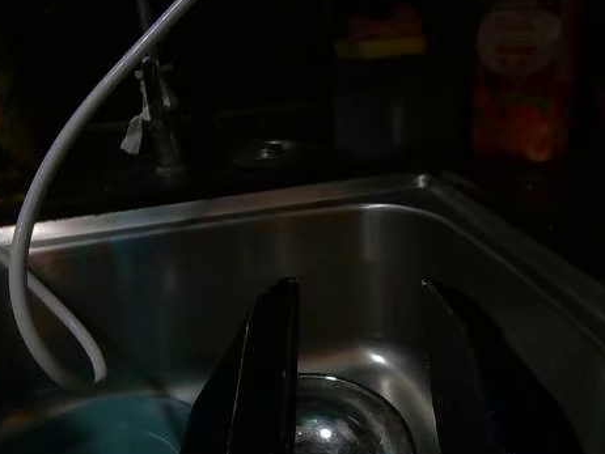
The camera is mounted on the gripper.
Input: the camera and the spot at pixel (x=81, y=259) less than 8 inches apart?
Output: no
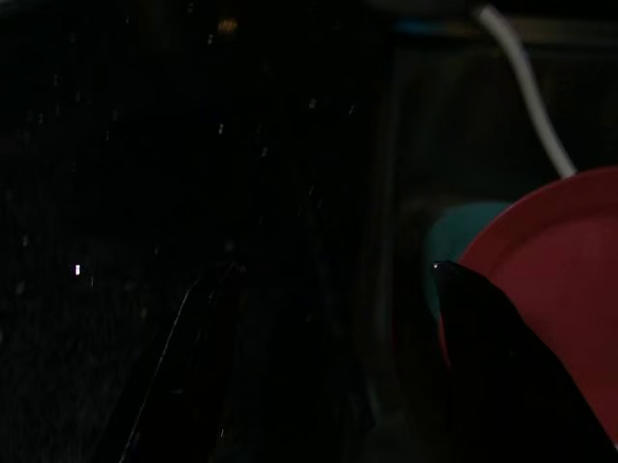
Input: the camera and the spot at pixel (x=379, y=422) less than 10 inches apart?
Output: yes
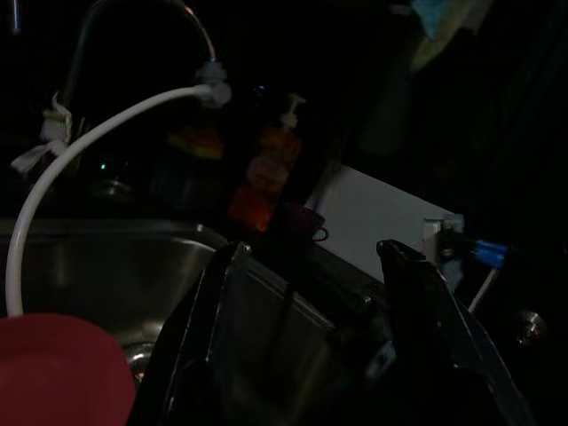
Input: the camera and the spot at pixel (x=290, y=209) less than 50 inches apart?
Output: yes
